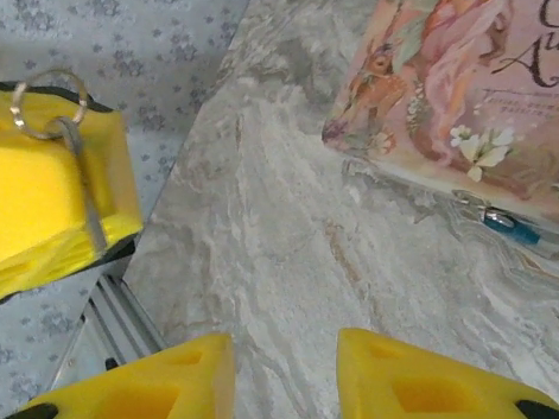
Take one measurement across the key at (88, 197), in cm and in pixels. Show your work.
True size: about 2.9 cm
Edges: (59, 116), (107, 248)
Size in pixels = sqrt((107 - 59)^2 + (248 - 116)^2) = 140 px
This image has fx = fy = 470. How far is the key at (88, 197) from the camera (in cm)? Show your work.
Depth = focal length * true size / size in pixels = 470 * 2.9 / 140 = 9.7 cm
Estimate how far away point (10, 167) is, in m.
0.090
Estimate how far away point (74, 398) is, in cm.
6.6
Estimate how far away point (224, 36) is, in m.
0.727
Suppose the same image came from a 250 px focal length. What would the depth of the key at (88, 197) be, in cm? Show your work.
Depth = focal length * true size / size in pixels = 250 * 2.9 / 140 = 5.2 cm
